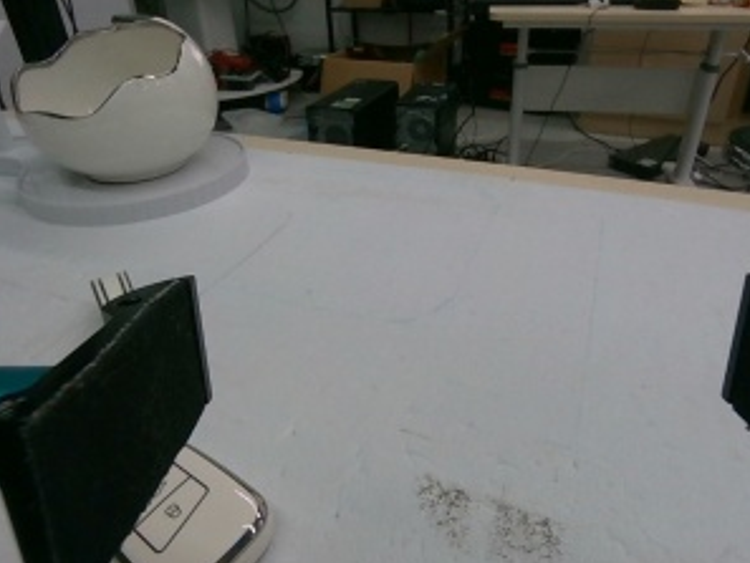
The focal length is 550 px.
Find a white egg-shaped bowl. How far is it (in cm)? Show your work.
Location: (114, 102)
Endpoints: (26, 130), (214, 79)
Size in pixels = sqrt((214 - 26)**2 + (130 - 79)**2) = 195 px
Real size ~ 12.7 cm
Depth = focal length * real size / size in pixels = 550 * 12.7 / 195 = 35.8 cm
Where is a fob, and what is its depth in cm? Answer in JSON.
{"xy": [200, 533], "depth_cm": 16.2}
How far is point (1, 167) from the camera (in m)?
0.45
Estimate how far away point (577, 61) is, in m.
1.91
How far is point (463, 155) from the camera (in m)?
2.18
